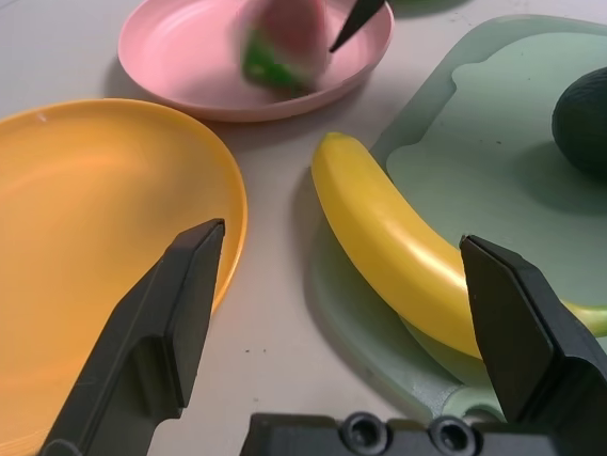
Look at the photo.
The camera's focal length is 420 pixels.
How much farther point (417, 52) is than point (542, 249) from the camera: 4.4 inches.
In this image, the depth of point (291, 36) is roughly 9.8 inches.
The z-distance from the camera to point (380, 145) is 10.3 inches.
